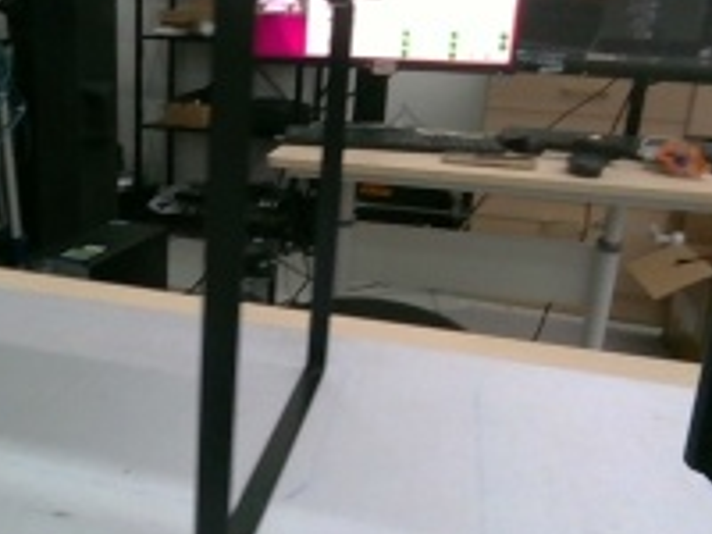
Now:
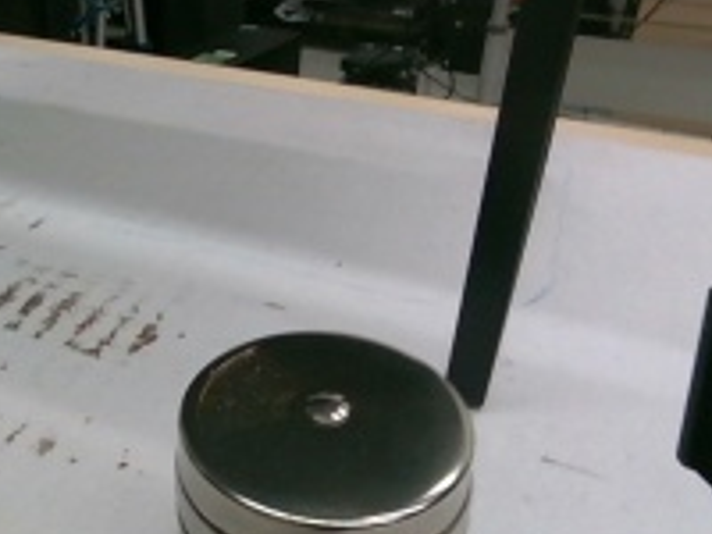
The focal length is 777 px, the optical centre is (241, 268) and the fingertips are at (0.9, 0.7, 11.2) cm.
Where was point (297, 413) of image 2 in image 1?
out of view
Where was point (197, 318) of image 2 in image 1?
out of view
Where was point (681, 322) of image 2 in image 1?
[411, 507]
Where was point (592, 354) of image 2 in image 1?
out of view
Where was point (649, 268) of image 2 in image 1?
[396, 459]
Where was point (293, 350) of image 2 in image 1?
out of view
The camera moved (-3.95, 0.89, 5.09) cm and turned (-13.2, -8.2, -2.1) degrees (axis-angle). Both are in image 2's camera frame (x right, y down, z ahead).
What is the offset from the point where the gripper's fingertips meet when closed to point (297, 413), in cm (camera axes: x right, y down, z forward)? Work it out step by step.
In image 1: out of view, so can't triangulate
Estimated depth: about 10.6 cm
Right of the camera = (x - centre x) * depth / focal length = (297 - 241) * 10.6 / 777 = 0.8 cm
Down from the camera = (y - centre y) * depth / focal length = (413 - 268) * 10.6 / 777 = 2.0 cm
Offset = (right, down, depth) - fingertips = (0.8, 2.0, 10.6) - (0.9, 0.7, 11.2) = (-0.1, 1.3, -0.6) cm
Between the fingers? maybe
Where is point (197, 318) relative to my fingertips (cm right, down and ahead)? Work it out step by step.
In image 1: out of view, so can't triangulate
Estimated depth: about 26.4 cm
Right of the camera = (x - centre x) * depth / focal length = (197 - 241) * 26.4 / 777 = -1.5 cm
Down from the camera = (y - centre y) * depth / focal length = (318 - 268) * 26.4 / 777 = 1.7 cm
Offset = (right, down, depth) - fingertips = (-1.5, 1.7, 26.4) - (0.9, 0.7, 11.2) = (-2.4, 1.0, 15.2) cm
Between the fingers? no
